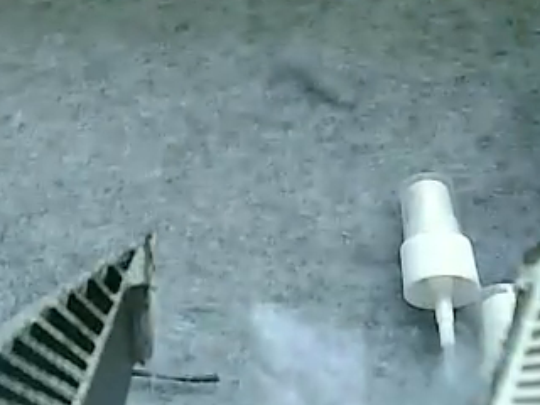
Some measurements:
**Estimate how far from the lens the spray tops near (434, 242) is. Report lengths in millimetres. Return JSON.**
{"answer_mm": 245}

**Estimate how far the spray tops near (434, 242) lies from the spot at pixel (473, 370) in the physical scene. Report lengths in millimetres. Return JSON.**
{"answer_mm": 39}

**Please report the distance between the lens and the spot at pixel (51, 174). Report lengths in millimetres. Return JSON.**
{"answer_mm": 296}

**How far away does the spot at pixel (5, 134) sit from the point where this was shot (millimetres)? Return JSON.**
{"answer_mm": 310}

**Could you check which is nearer to the camera, the spot at pixel (473, 370) or the spot at pixel (270, 149)? Return JSON.**
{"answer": "spot at pixel (473, 370)"}

**closest to cam between the spot at pixel (269, 360) and the spot at pixel (39, 199)? Return JSON.**
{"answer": "spot at pixel (269, 360)"}

